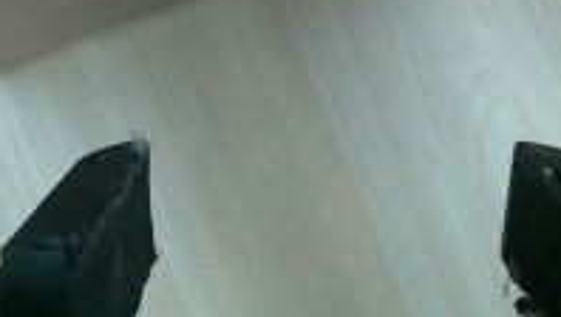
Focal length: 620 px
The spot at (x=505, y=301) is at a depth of 262 millimeters.
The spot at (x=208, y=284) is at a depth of 243 millimeters.
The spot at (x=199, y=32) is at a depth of 238 millimeters.
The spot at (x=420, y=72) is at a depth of 252 millimeters.
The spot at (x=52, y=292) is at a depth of 68 millimeters.
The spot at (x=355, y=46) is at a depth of 247 millimeters.
